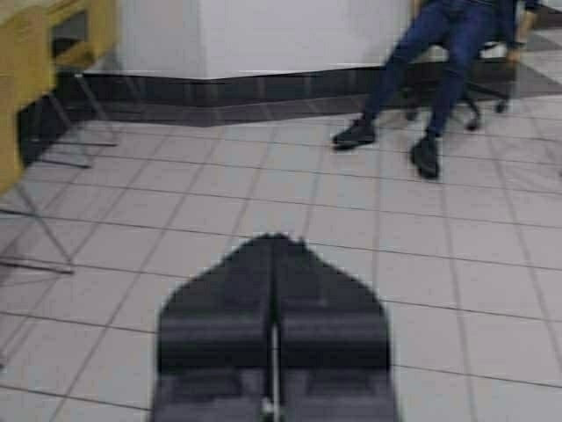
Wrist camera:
**Tell me if the spot at (286,150) is farther away than the spot at (85,331).**
Yes

**Can you tell how far the spot at (478,30) is from the camera?**
It's roughly 2.60 m from the lens.

**Pick the nearer of the spot at (543,52) and the spot at (464,61).**
Closer: the spot at (464,61)

**In this image, which is closer: the spot at (393,15) or the spot at (336,233)?**
The spot at (336,233).

**How far does the spot at (85,331) sit from the spot at (286,150)?**
Roughly 1.31 m.

